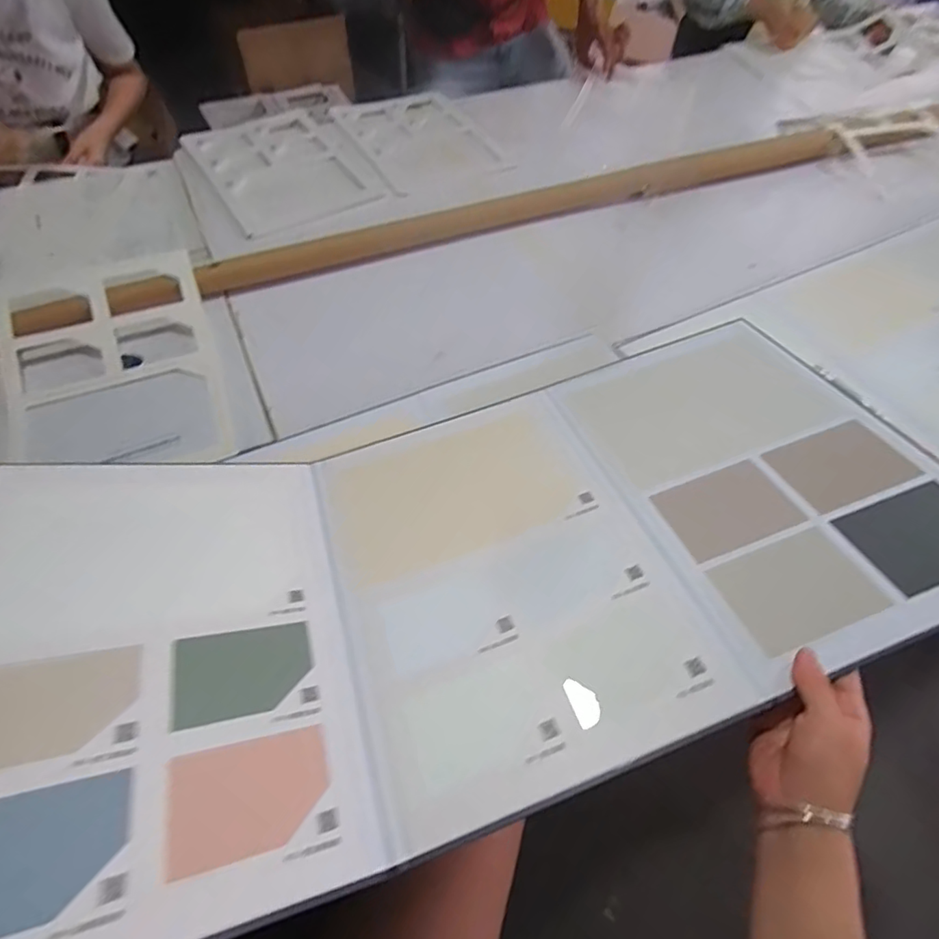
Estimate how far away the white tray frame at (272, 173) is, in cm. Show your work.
Edge pixels: (183, 141), (388, 192)
True size ≈ 40.8 cm
Apparent size = √((388 - 183)² + (192 - 141)²) = 211 px
Focal length ≈ 520 px
Depth = focal length · true size / apparent size = 520 · 40.8 / 211 = 100.5 cm
